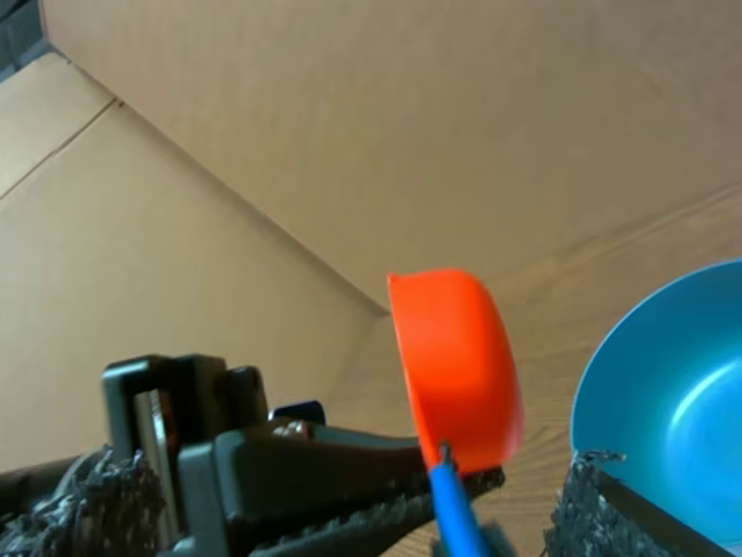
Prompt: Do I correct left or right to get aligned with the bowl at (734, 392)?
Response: From what I can see, right.

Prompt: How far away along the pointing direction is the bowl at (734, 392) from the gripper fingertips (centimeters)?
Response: Around 20.3 centimeters to go.

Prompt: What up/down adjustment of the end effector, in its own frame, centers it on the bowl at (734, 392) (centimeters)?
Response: It's 12.2 centimeters down.

